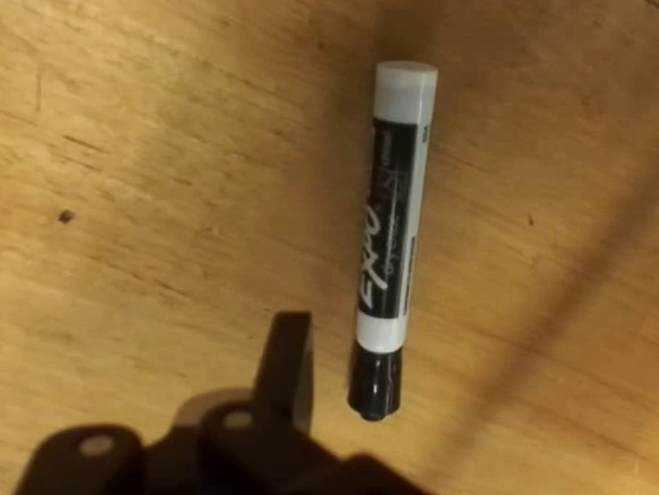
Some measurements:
**For this image, determine the depth of the Expo dry-erase marker at (395, 238). Answer in mm. Digits only.**
237

**Quick one: point (328, 401) nearer the lens than point (95, 112)? (yes/no)**
no

**Which of these is closer to the viewer: point (493, 337) or point (340, 26)?**
point (340, 26)

**When you look at this picture and think about how far things are from the camera, which would you say is nearer, point (430, 364) or point (31, 26)?**
point (31, 26)

